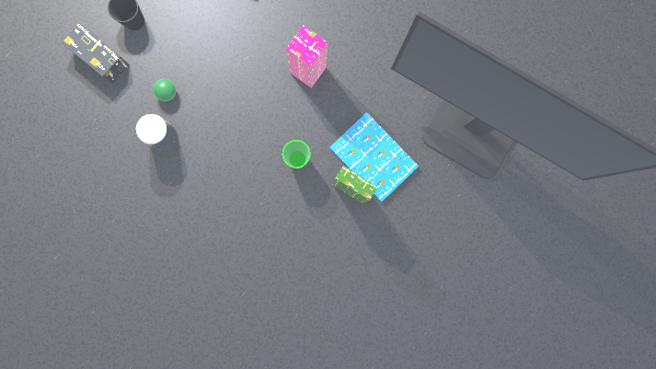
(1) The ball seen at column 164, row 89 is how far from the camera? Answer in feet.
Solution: Around 4.5 ft.
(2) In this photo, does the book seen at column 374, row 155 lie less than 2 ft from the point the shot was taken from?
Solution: No.
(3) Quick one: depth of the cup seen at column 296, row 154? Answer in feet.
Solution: Around 4.7 ft.
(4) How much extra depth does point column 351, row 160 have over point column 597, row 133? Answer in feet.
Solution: Around 1.3 ft.
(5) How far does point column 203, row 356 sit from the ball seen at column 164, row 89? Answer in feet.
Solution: Around 2.3 ft.
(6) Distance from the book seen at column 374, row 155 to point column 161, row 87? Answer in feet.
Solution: Around 1.9 ft.
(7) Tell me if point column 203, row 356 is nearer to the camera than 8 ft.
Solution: Yes.
